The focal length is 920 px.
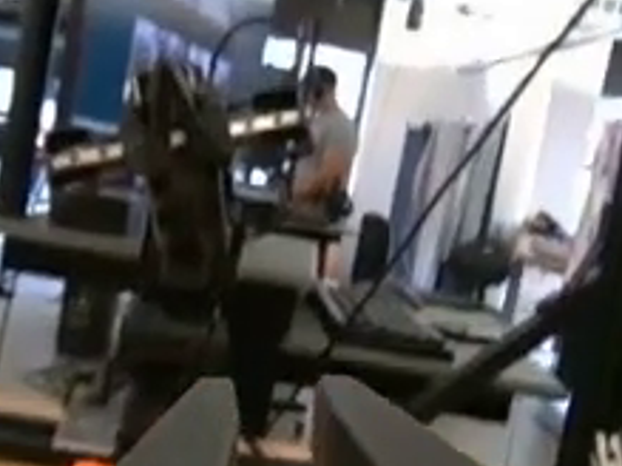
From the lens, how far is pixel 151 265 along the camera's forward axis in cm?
74.4

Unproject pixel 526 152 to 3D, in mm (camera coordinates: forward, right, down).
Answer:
(5330, 1174, -445)

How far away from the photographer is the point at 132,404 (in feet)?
2.55

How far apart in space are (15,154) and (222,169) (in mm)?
609

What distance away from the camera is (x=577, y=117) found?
5.24 meters

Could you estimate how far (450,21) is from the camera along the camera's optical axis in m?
5.68

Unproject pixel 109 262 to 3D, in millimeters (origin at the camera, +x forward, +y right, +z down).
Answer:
(1140, -256, 38)

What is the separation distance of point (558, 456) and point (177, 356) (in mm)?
333

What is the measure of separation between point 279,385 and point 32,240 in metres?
0.36

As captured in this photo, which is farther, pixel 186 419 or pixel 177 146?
pixel 177 146

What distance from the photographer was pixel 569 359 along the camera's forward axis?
0.82 metres

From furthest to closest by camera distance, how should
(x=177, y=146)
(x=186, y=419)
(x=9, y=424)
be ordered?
(x=9, y=424) → (x=177, y=146) → (x=186, y=419)

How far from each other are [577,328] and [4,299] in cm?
76.5

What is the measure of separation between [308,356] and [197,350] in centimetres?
40.0

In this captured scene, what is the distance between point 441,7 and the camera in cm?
566.4

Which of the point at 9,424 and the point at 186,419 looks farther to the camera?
the point at 9,424

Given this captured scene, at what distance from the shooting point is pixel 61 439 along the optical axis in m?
0.74

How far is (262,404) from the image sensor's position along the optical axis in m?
1.08

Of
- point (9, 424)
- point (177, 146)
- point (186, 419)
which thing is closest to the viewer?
point (186, 419)

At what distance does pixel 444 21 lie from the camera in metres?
5.68

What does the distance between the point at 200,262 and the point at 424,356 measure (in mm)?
522

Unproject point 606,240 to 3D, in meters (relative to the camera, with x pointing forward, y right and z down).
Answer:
(0.788, 0.237, 0.007)
